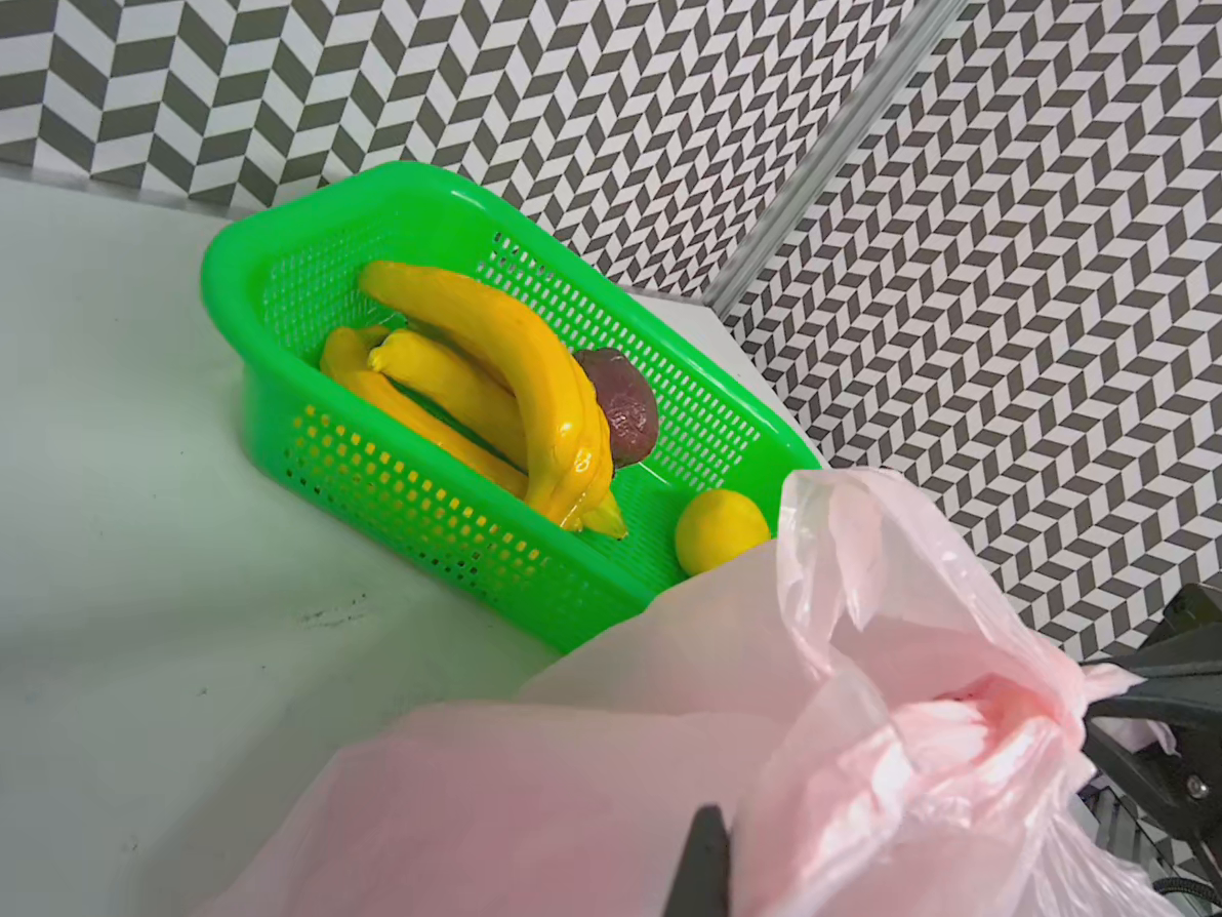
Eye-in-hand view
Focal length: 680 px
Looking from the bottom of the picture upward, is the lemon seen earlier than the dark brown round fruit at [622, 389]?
Yes
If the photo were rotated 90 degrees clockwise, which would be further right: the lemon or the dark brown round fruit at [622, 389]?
The dark brown round fruit
